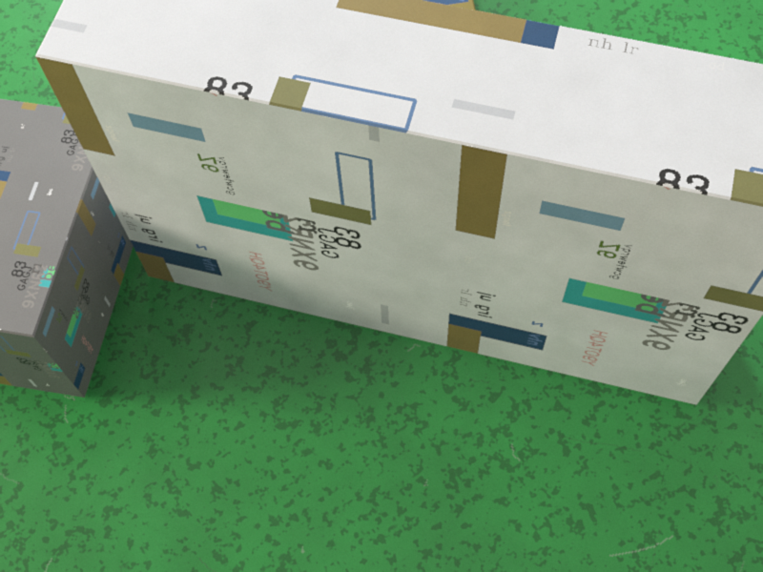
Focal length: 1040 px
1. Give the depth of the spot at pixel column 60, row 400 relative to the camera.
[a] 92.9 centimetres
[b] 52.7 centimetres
b
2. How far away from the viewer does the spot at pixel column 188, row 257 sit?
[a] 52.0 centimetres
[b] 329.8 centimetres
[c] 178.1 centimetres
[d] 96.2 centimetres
a
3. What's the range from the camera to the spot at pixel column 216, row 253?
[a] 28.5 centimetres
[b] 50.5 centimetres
b
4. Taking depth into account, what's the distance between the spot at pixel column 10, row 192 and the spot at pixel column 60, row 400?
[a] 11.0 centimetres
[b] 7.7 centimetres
a
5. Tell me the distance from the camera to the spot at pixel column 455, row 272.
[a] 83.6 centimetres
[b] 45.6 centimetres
b
